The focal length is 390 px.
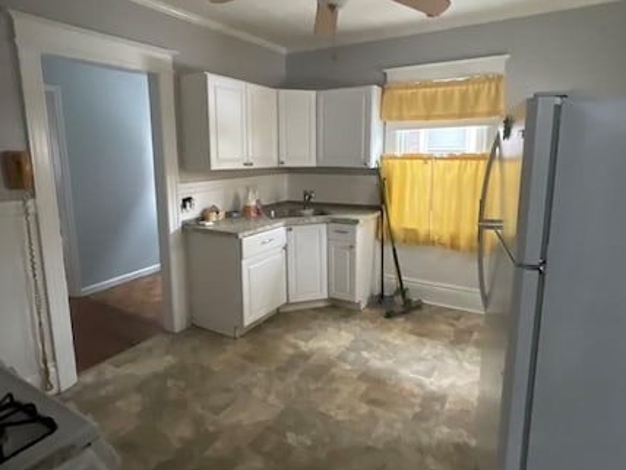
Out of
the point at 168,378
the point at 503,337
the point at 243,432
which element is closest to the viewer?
the point at 503,337

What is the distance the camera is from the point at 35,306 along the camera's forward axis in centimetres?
239

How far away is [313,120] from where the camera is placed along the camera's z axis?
377 cm

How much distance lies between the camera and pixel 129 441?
2.10 m

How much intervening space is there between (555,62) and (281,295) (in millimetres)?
2880

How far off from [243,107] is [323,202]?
1349 millimetres

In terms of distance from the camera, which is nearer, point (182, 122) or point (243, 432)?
point (243, 432)

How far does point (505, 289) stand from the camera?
1358 mm

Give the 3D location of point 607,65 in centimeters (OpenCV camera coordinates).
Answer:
(215, -125, 279)

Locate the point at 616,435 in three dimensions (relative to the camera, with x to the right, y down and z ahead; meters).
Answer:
(0.85, 0.55, 1.13)

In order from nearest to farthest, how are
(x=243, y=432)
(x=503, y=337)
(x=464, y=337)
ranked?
(x=503, y=337)
(x=243, y=432)
(x=464, y=337)

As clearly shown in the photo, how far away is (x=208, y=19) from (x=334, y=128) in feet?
4.64

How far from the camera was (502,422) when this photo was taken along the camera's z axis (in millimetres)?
1291

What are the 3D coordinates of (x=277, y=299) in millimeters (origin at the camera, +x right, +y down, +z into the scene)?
(-310, 545, 3455)

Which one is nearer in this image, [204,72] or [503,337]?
[503,337]

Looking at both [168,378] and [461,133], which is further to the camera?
[461,133]

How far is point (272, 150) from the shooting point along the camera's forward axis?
367 centimetres

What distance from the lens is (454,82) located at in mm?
3269

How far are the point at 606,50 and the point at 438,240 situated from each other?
1903mm

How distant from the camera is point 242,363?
2.82 meters

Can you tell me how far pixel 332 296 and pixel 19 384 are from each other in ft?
9.43

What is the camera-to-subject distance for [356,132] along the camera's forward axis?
361cm

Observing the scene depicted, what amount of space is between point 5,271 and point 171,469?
142 centimetres
